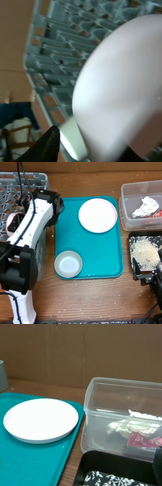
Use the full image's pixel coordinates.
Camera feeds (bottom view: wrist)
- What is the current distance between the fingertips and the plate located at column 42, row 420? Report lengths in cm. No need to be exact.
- 35 cm
